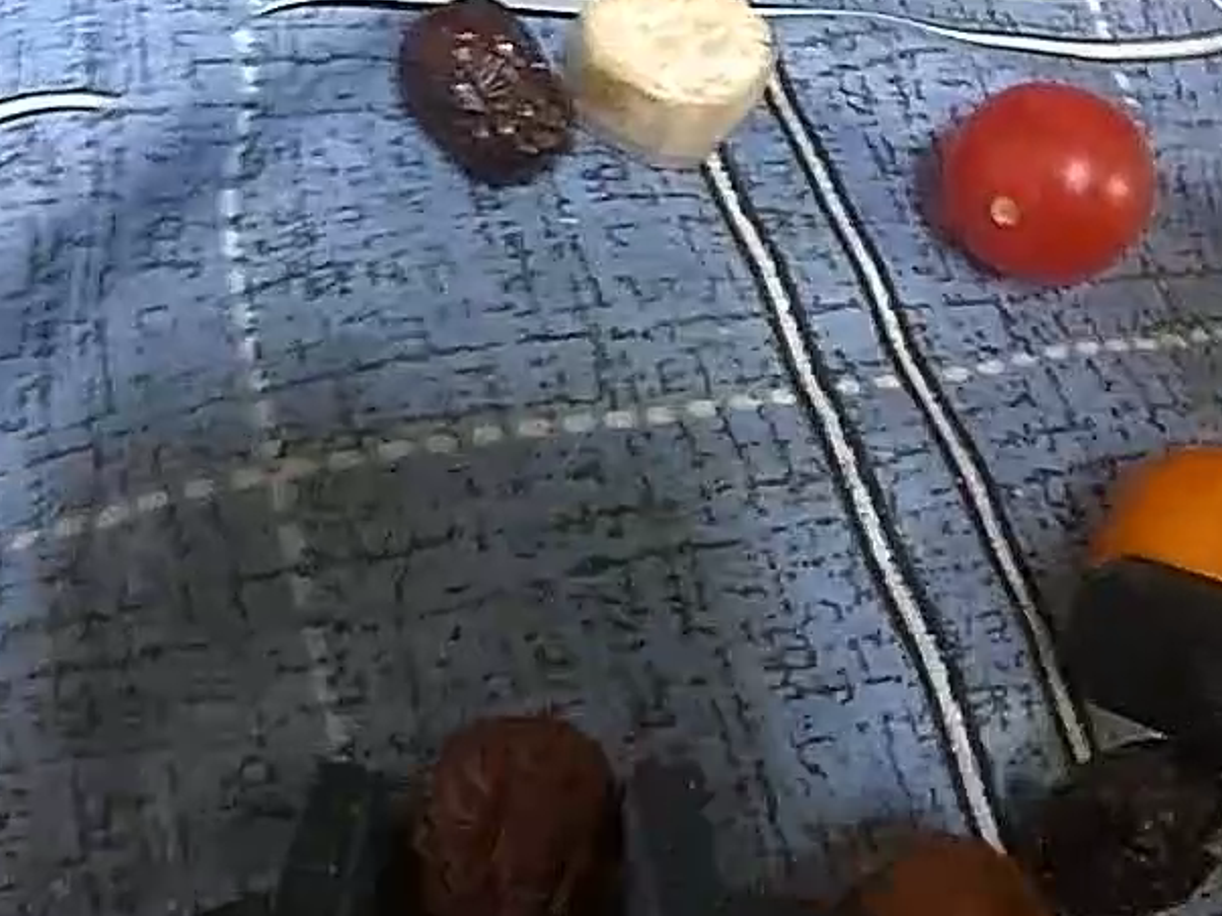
**I'd like to know the width of the wrinkled brown date located at (x=487, y=94). Answer in m. Roughly is fine.**
0.02

